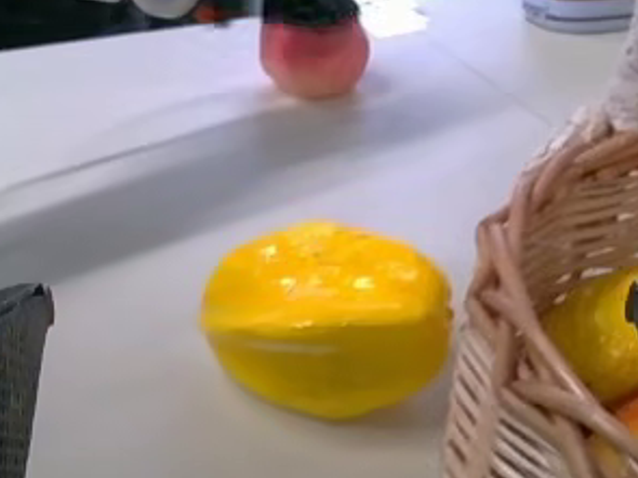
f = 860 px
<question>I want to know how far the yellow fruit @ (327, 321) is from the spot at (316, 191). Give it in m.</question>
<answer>About 0.180 m, straight-line.</answer>
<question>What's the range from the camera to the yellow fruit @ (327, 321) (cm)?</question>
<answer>Roughly 27.8 cm from the viewpoint.</answer>
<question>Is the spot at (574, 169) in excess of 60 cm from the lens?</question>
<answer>Nope</answer>
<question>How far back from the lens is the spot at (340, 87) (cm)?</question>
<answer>Roughly 54.3 cm from the viewpoint.</answer>
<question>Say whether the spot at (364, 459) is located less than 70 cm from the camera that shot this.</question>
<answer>Yep</answer>
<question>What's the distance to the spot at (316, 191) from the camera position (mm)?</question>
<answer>451 mm, roughly.</answer>
